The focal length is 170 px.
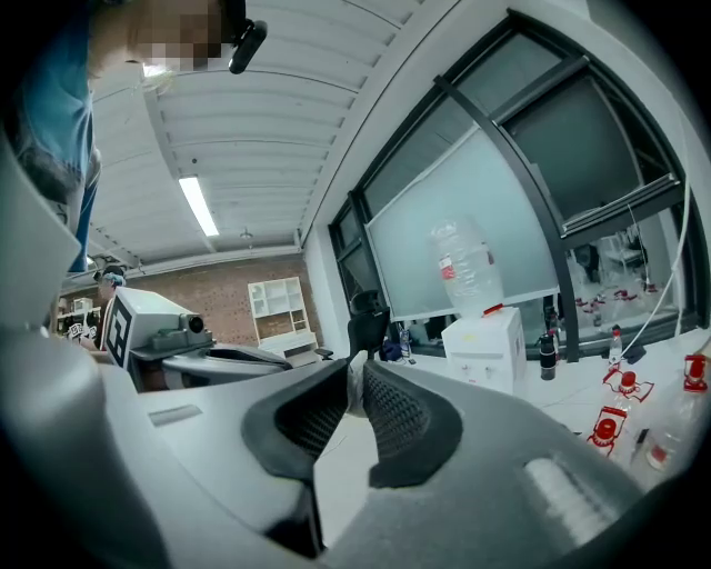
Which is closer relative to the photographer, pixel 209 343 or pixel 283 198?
pixel 209 343

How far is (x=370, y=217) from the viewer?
2.158 metres

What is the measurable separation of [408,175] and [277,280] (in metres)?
2.971

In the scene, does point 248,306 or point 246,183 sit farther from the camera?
point 248,306

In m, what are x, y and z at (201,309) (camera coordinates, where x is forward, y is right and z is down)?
(2.585, -3.043, 0.566)

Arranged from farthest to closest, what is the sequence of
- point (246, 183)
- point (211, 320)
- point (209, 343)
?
point (211, 320)
point (246, 183)
point (209, 343)

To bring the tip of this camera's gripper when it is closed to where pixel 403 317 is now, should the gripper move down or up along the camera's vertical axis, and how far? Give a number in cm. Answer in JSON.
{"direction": "down", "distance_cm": 35.8}

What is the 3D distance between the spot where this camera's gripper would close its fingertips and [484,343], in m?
0.686

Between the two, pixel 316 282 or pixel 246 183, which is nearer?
pixel 246 183

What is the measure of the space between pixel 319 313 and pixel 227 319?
188.8cm

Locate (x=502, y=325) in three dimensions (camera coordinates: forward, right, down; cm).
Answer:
(49.2, 53.7, 16.3)

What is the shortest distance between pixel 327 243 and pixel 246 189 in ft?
5.130

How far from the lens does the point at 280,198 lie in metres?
2.325

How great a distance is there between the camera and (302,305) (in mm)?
3378

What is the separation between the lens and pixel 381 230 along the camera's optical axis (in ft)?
6.313

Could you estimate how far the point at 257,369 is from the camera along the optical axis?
102mm

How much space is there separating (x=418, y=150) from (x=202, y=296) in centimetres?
418.9

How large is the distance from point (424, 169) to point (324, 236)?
6.752ft

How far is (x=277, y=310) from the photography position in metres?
3.108

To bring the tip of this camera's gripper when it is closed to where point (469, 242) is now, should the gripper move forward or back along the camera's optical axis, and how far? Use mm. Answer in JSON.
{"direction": "forward", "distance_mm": 498}

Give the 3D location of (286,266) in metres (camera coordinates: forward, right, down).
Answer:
(3.589, -1.579, -0.327)

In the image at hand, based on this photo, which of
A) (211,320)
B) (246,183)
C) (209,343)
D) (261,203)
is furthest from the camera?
(211,320)

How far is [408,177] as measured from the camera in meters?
1.522

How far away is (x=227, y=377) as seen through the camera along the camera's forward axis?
0.089 meters

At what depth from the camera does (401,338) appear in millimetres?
1736

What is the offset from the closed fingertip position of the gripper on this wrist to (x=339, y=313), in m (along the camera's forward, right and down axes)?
(2.625, -0.277, 0.496)

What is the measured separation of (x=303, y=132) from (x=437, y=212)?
5.247 ft
